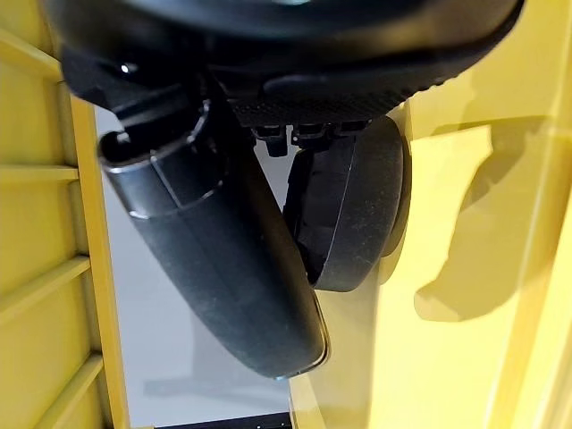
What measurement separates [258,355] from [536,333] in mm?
114

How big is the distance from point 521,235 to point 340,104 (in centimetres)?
10.5

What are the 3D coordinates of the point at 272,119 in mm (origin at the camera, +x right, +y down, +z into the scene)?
(-3, -27, 73)

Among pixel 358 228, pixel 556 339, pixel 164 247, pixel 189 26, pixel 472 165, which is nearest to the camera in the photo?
pixel 189 26

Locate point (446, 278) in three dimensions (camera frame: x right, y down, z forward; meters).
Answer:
(0.091, 0.033, 0.152)

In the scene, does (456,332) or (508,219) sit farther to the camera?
(456,332)

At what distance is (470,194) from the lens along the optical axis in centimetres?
13.7

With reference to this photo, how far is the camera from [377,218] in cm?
17.2

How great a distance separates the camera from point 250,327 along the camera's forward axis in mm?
73

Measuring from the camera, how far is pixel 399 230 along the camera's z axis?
0.632 feet

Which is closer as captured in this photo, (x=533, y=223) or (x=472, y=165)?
(x=533, y=223)

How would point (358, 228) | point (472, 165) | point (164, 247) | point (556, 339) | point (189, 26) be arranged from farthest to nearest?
point (358, 228) > point (472, 165) > point (556, 339) > point (164, 247) > point (189, 26)

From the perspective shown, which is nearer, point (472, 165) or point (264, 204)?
point (264, 204)

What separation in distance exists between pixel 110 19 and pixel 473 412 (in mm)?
197

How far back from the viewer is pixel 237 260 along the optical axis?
0.218 ft

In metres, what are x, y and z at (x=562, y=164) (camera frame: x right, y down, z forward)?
(0.104, -0.021, 0.100)

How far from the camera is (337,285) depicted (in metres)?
0.184

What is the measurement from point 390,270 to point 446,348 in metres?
0.064

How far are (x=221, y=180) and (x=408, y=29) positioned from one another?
0.043 metres

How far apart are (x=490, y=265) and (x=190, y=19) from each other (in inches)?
5.85

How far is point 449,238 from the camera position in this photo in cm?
14.9

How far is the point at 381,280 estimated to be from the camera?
21.7 cm

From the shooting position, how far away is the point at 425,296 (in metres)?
0.168
